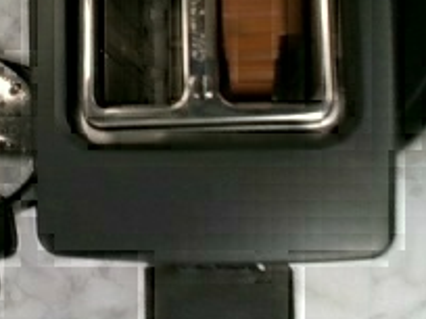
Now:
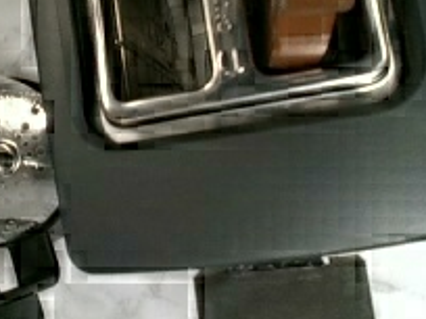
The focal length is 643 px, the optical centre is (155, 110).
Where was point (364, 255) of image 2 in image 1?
[293, 266]
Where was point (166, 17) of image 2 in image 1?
[146, 23]
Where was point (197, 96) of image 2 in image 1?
[167, 112]
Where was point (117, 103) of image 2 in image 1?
[98, 108]
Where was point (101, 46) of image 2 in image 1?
[88, 55]
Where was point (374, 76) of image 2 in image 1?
[320, 115]
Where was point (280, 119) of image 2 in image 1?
[236, 142]
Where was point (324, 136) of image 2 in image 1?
[272, 162]
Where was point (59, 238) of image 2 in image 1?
[20, 213]
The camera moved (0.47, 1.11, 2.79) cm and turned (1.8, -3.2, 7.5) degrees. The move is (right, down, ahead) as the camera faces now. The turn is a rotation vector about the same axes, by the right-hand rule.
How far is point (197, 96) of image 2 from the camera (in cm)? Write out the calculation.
Same point in image 1: (167, 112)
Lens distortion: small
Without the rotation = (167, 112) rotated by (-1.8, 3.2, -7.5) degrees = (204, 128)
Parallax in y = 128 - 96 = 32 px
Pixels from centre = 128 - 110 = 18 px
Depth = (focal length * move down - pixels from centre * move ahead) / parallax = (643 * 1.11 - 18 * 2.79) / 32 = (713.73 - 50.22) / 32 = 663.51 / 32 = 20.7 cm
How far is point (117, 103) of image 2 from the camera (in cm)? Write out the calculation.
Same point in image 1: (98, 108)
Lens distortion: small
Without the rotation = (98, 108) rotated by (-1.8, 3.2, -7.5) degrees = (135, 133)
Parallax in y = 133 - 103 = 30 px
Pixels from centre = 133 - 110 = 23 px
Depth = (focal length * move down - pixels from centre * move ahead) / parallax = (643 * 1.11 - 23 * 2.79) / 30 = (713.73 - 64.17) / 30 = 649.56 / 30 = 21.7 cm
